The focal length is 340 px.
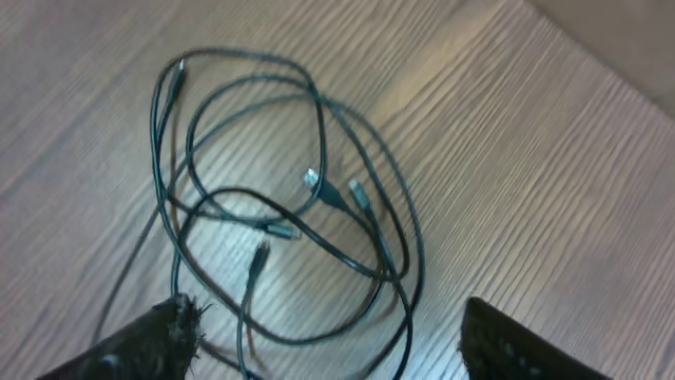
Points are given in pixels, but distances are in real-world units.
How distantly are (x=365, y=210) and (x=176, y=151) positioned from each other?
17.6 cm

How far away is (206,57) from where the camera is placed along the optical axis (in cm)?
31.0

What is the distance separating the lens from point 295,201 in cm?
30.8

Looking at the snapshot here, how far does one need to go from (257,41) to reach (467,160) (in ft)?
0.75

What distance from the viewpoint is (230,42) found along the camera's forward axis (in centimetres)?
31.4

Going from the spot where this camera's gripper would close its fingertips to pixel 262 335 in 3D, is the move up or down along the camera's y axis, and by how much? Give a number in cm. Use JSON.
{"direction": "down", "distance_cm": 9.2}

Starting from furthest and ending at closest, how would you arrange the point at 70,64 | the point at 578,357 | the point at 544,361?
the point at 578,357, the point at 70,64, the point at 544,361

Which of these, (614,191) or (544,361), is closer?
(544,361)

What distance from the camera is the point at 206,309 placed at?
291 millimetres

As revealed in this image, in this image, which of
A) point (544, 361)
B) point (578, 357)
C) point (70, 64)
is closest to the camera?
point (544, 361)

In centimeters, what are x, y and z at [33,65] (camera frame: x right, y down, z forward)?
(-26.0, -10.6, 29.3)

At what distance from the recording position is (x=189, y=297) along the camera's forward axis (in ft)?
0.95

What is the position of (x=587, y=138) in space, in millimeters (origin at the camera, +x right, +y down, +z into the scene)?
(259, -51, 346)

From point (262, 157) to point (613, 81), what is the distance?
0.37 m

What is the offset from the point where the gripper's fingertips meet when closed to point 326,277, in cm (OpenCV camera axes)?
(-0.7, 4.4, 21.0)

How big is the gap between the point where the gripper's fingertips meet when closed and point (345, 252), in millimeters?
216

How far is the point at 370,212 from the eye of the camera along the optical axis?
0.32 meters

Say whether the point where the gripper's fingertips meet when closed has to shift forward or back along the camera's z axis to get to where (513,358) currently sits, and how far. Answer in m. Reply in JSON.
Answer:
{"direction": "back", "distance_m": 0.025}

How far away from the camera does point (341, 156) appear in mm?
316

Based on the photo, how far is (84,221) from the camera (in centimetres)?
28.7

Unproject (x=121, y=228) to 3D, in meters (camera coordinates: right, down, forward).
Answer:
(-0.181, 0.034, 0.289)

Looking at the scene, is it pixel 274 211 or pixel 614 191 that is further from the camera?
pixel 614 191

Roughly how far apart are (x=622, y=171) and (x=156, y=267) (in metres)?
0.46

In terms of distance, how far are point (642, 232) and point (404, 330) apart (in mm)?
266

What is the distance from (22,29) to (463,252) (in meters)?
0.44

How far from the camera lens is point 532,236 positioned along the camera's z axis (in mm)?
330

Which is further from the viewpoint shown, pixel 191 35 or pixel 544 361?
pixel 191 35
